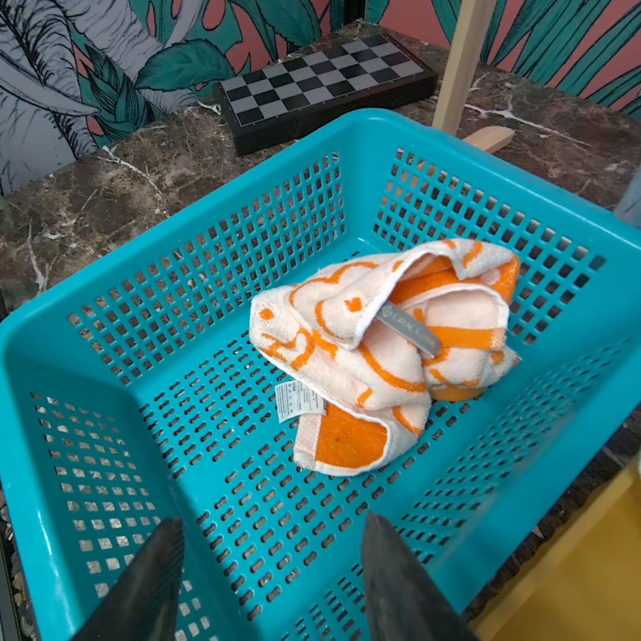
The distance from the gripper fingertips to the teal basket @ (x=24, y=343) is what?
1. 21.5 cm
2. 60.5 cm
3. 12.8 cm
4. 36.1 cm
1
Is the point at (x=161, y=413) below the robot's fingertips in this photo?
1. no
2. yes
1
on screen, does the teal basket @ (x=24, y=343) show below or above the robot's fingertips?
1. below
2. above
2
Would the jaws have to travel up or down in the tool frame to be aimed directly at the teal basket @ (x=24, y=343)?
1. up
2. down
2
